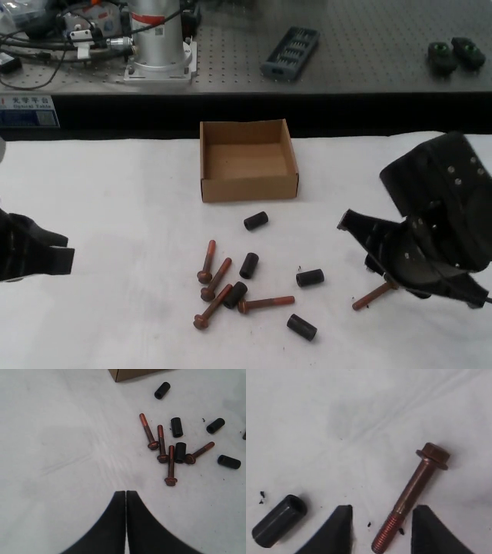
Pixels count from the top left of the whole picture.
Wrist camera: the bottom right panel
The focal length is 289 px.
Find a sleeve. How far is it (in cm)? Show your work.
Position in the image: (279, 520)
Opposite edges: (270, 512), (288, 531)
Size in pixels = sqrt((288 - 270)^2 + (531 - 512)^2) = 26 px
Actual size ≈ 1.6 cm
Depth = focal length * actual size / size in pixels = 289 * 1.6 / 26 = 17.8 cm
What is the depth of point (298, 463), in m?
0.193
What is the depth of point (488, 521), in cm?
16.2
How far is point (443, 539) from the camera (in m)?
0.090
